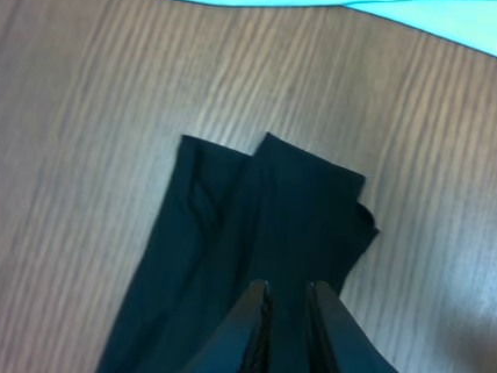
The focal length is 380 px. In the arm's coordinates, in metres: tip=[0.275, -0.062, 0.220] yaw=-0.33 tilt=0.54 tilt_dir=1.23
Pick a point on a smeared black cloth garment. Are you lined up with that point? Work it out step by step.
Smeared black cloth garment: pixel (264, 220)
Where the gripper would land: (287, 234)
Gap right in the image: about -0.020 m
Gap up in the image: about 0.011 m
Image right, in the arm's axes = (cos(yaw), sin(yaw)) = (cos(-0.33), sin(-0.33)) = (0.946, -0.324)
Image up, in the arm's axes = (-sin(yaw), cos(yaw)) = (0.324, 0.946)
Move = gap right * image right + gap up * image up = -0.020 * (0.946, -0.324) + 0.011 * (0.324, 0.946) = (-0.015, 0.017) m
New position = tip + move = (0.275, -0.062) + (-0.015, 0.017) = (0.260, -0.045) m
Distance to move = sqrt((-0.015)^2 + 0.017^2) = 0.023 m
Lined up (within 0.02 m)? 0.023 >= 0.02, so no
